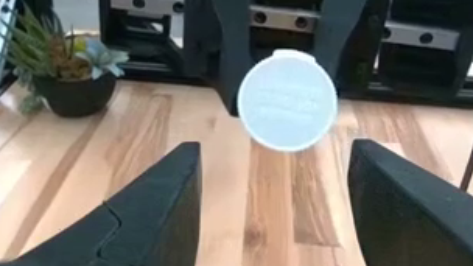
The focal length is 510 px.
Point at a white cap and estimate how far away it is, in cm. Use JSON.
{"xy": [287, 97], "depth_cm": 13.2}
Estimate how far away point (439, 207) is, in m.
0.073
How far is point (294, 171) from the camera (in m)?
0.527
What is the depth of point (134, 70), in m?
0.702
